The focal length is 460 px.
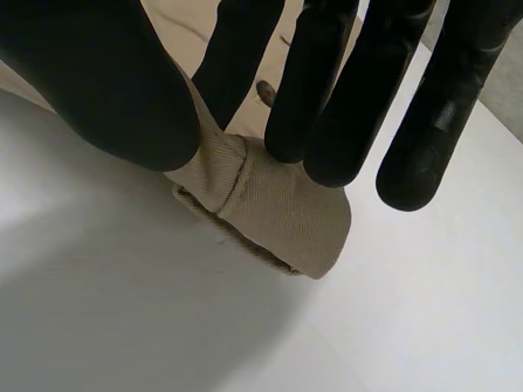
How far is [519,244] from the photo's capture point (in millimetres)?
373

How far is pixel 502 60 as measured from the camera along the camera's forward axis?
1.968 feet

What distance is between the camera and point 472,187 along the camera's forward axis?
40.0cm

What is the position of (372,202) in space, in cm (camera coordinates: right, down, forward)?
(7.0, 0.4, 29.0)

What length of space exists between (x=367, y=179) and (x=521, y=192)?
10.32 inches

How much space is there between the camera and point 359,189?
0.954 ft

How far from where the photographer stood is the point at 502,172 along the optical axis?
481 millimetres

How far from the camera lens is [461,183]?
0.392 m

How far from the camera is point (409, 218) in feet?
0.986

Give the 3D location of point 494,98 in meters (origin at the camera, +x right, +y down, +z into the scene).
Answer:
(0.316, -0.134, 0.620)

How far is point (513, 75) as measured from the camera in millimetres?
600
